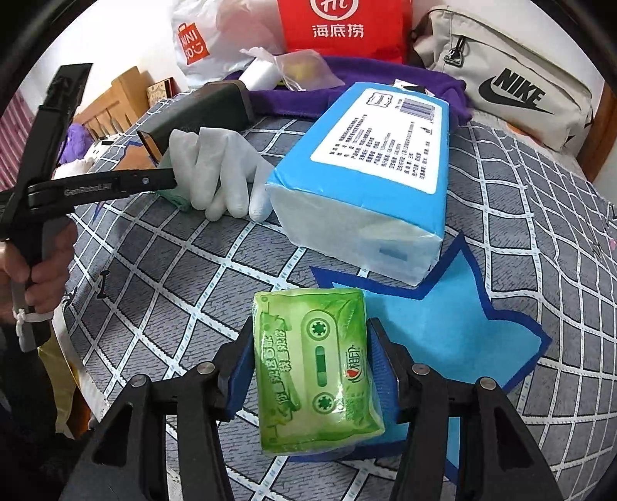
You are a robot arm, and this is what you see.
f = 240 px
(1) Tell me the distance between the camera and the big blue tissue package located at (366,174). Measure in cm. A rough figure will do. Leave out the unit.
Solution: 10
(2) Along the viewing direction, how far away is the spot at pixel (343,275)? Measure in cm. A rough figure will do. Leave out the unit.
Solution: 14
(3) Is the green tissue pack located at (314,370) further away from the camera than the blue star mat located at (455,339)? Yes or no?
Solution: no
(4) What depth would a depth sensor at the camera report for the spot at pixel (412,146)? Measure in cm. A rough figure will do. Leave out the unit.
Solution: 11
(5) Depth estimate for the spot at pixel (225,286), please. Measure in cm. A rough figure will do. Leave out the unit.
Solution: 14
(6) is the spot at pixel (242,317) closer than 7 centimetres to the camera
Yes or no?
Solution: no
(7) Tell me how far it is between the blue star mat located at (455,339) and the big blue tissue package located at (366,174). Measure in cm. A rough figure will do. Leave out the unit.
Solution: 10
